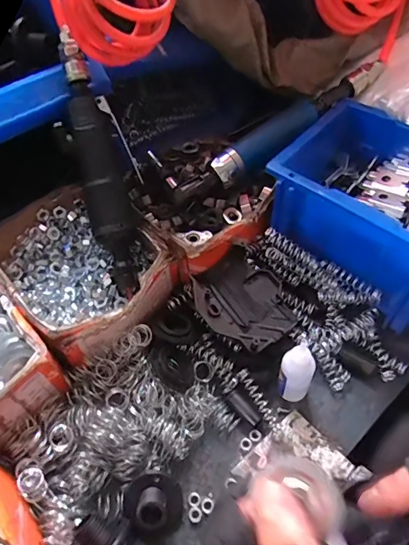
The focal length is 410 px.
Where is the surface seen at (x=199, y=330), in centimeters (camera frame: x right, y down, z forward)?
(-0.5, 5.4, 37.4)

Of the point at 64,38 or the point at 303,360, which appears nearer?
the point at 303,360

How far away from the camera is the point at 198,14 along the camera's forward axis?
43.3cm

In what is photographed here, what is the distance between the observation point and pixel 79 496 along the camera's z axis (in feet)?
1.00

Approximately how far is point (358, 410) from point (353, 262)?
0.427ft

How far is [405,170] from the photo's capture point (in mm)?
400

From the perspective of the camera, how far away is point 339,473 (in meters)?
0.31

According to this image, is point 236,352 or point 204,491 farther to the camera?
point 236,352

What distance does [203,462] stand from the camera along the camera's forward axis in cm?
32.7

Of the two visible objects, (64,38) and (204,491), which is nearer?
(204,491)

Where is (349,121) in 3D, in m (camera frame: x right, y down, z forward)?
(0.152, -0.158, 0.429)

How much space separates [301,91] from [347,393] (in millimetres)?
361

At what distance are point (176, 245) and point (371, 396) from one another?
0.22 meters

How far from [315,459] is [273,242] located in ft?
0.64

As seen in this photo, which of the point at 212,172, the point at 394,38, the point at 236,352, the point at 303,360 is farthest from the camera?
the point at 394,38

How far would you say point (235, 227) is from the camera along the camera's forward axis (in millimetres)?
383

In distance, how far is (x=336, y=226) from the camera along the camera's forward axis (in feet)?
1.17

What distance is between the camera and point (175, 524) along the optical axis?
307mm

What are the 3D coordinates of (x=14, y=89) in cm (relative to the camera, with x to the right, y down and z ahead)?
(-17.4, -16.8, 36.8)

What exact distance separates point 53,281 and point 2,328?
73 millimetres

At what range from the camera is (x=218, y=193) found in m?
0.42

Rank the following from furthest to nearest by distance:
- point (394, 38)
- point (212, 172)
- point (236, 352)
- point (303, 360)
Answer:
point (394, 38)
point (212, 172)
point (236, 352)
point (303, 360)

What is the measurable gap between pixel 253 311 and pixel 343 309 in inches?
3.59
